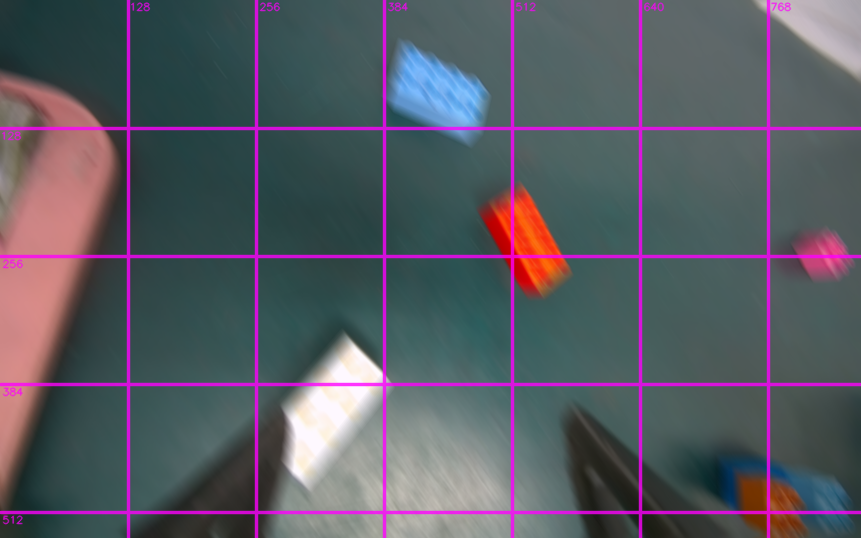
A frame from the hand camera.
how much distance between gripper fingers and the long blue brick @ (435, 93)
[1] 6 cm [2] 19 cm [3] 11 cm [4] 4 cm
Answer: [2]
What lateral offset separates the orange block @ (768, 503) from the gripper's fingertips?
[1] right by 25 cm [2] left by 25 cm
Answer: [1]
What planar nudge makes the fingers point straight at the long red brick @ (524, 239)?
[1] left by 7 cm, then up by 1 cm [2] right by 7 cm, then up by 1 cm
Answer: [2]
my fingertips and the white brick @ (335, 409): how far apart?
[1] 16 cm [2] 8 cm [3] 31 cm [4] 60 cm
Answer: [2]
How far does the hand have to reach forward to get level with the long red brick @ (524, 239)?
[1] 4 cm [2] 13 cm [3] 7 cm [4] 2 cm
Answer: [2]
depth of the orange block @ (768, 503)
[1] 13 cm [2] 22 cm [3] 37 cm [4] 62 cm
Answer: [2]
